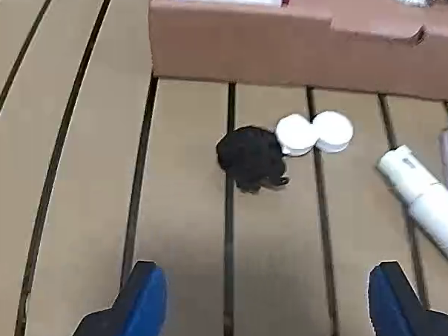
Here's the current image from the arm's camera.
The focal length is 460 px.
If you rotated the image a full 360 degrees, which side of the white tube would the black scrunchie be on, right or left? -> Left.
Which has fewer pixel columns between it and the image's left edge: the white tube or the black scrunchie? -> The black scrunchie.
Trimming the picture strip by strip from its bottom, does the white tube survive longer than the black scrunchie? -> No.
Picture a shutter sliding down over the image from the top. Which gets covered first: the white tube or the black scrunchie? -> The black scrunchie.
